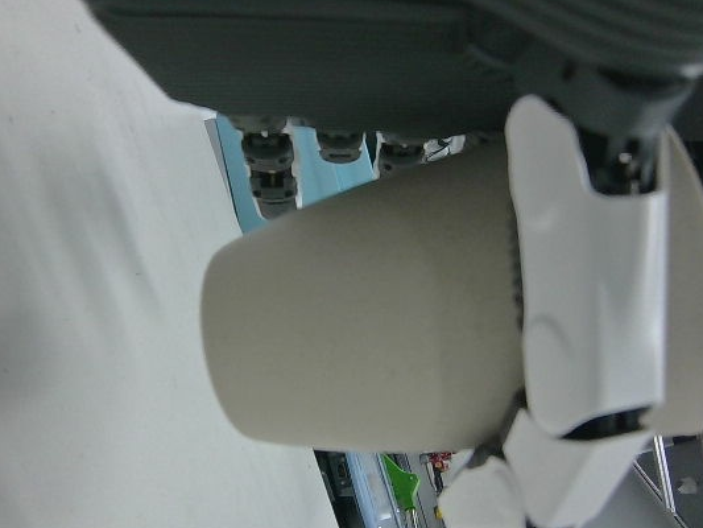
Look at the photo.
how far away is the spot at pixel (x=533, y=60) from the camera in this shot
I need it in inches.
approx. 3.0 inches
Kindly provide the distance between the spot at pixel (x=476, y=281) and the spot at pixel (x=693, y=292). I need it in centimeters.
approx. 3.3 centimeters
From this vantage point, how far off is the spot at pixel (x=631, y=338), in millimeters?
approx. 78 millimeters
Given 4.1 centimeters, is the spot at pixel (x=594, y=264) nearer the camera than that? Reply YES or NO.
NO
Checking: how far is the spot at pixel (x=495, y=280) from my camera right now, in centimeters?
approx. 10.4 centimeters
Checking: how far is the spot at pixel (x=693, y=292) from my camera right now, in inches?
approx. 3.8 inches
